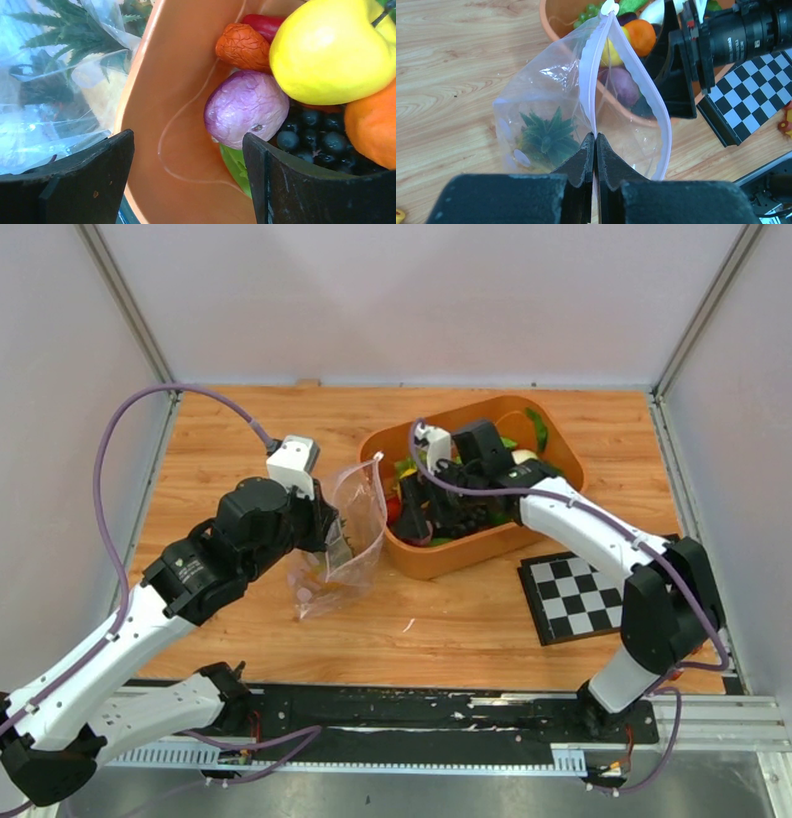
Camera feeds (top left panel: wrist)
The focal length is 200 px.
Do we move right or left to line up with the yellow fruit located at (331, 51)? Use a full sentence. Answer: Compared with the jaws, the yellow fruit located at (331, 51) is off to the right.
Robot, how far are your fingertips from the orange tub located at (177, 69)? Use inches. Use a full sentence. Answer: The separation between the fingertips and the orange tub located at (177, 69) measures 2.1 in.
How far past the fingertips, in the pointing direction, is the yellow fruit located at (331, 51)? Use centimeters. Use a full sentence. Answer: The remaining forward travel before the fingers are even with the yellow fruit located at (331, 51) is 2.2 cm.
